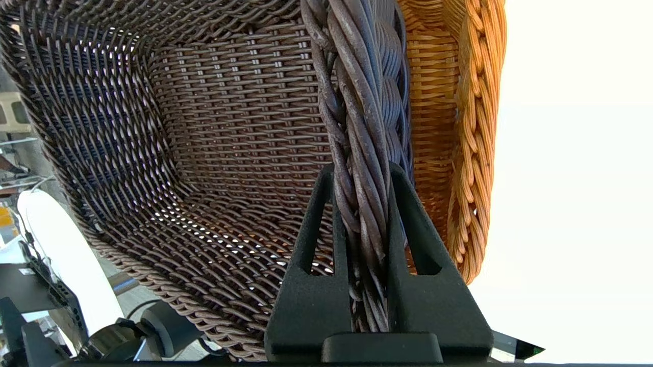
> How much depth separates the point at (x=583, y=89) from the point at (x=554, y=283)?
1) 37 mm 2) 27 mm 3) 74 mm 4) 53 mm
1)
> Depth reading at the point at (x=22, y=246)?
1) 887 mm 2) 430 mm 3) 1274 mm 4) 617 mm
3)
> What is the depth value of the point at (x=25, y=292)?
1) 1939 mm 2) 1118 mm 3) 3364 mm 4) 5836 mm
2)
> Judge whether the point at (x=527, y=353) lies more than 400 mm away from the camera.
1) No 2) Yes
1)
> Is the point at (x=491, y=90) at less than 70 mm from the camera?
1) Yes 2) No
2)
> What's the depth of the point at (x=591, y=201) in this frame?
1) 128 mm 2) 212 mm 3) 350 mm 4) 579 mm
2)
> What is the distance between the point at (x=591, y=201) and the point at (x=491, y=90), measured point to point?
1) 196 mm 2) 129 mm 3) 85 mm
2)
